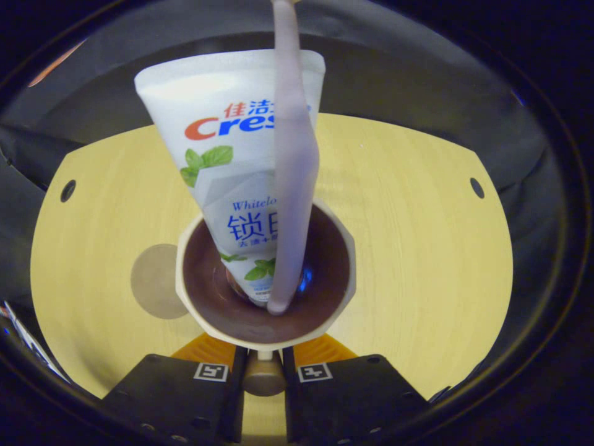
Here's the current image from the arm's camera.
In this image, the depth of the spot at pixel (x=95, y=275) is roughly 150 mm.
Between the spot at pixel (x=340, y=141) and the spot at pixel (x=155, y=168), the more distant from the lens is the spot at pixel (x=340, y=141).
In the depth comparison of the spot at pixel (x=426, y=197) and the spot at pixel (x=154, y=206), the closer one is the spot at pixel (x=154, y=206).
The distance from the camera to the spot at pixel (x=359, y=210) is 228 mm.
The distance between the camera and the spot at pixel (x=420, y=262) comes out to 206 mm.
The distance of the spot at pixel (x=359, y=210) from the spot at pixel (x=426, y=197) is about 127 mm.
